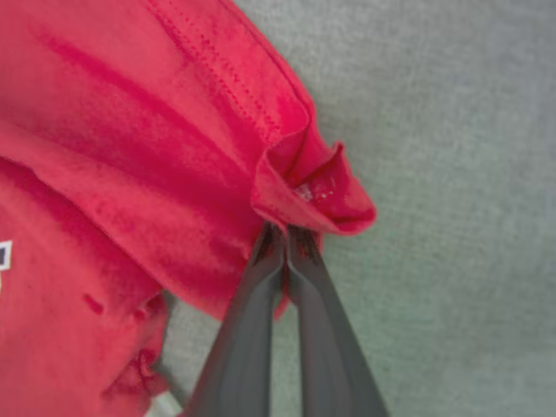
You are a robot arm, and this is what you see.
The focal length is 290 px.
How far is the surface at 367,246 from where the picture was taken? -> It's 109 millimeters away.
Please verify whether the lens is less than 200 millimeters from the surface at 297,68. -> Yes.
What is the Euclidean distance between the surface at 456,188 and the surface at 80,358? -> My estimate is 166 millimeters.
